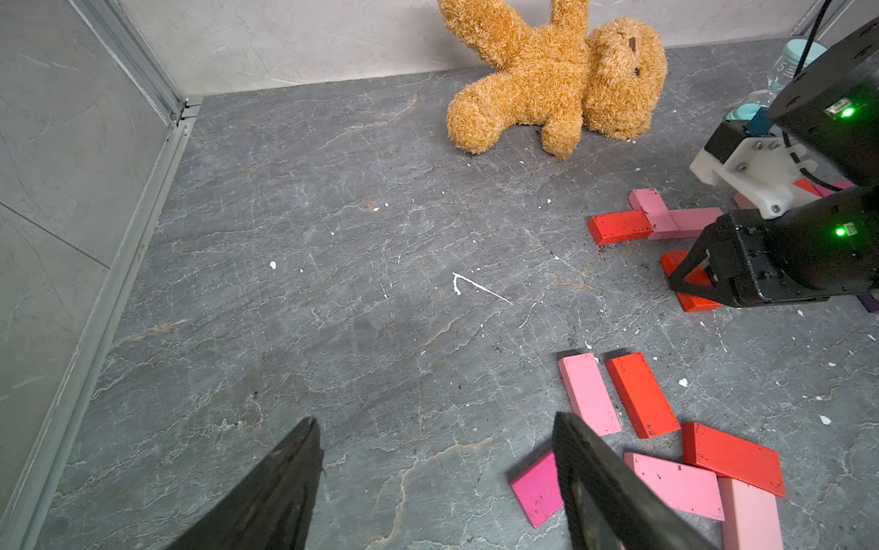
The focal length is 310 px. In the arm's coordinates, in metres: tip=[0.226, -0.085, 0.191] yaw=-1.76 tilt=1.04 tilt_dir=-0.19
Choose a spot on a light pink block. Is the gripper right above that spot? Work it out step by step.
Light pink block: at (584, 384)
Going straight down, the gripper lands at: (440, 459)
Gap right in the image: about 0.124 m
Gap up in the image: about 0.050 m
Image right, in the arm's axes = (cos(yaw), sin(yaw)) = (cos(-1.76), sin(-1.76)) = (-0.188, -0.982)
Image up, in the arm's axes = (-sin(yaw), cos(yaw)) = (0.982, -0.188)
Move = gap right * image right + gap up * image up = 0.124 * (-0.188, -0.982) + 0.050 * (0.982, -0.188) = (0.026, -0.131) m
Goal = tip + move = (0.226, -0.085) + (0.026, -0.131) = (0.252, -0.216) m
Length of the move = sqrt(0.026^2 + (-0.131)^2) = 0.134 m
Lined up (within 0.02 m)? 0.134 >= 0.02, so no
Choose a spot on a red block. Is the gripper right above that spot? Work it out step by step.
Red block: at (737, 459)
Going straight down, the gripper lands at: (440, 459)
Gap right in the image: about 0.227 m
Gap up in the image: about -0.002 m
Image right, in the arm's axes = (cos(yaw), sin(yaw)) = (cos(-1.76), sin(-1.76)) = (-0.188, -0.982)
Image up, in the arm's axes = (-sin(yaw), cos(yaw)) = (0.982, -0.188)
Move = gap right * image right + gap up * image up = 0.227 * (-0.188, -0.982) + (-0.002) * (0.982, -0.188) = (-0.045, -0.223) m
Goal = tip + move = (0.226, -0.085) + (-0.045, -0.223) = (0.181, -0.308) m
Length of the move = sqrt((-0.045)^2 + (-0.223)^2) = 0.227 m
Lined up (within 0.02 m)? 0.227 >= 0.02, so no
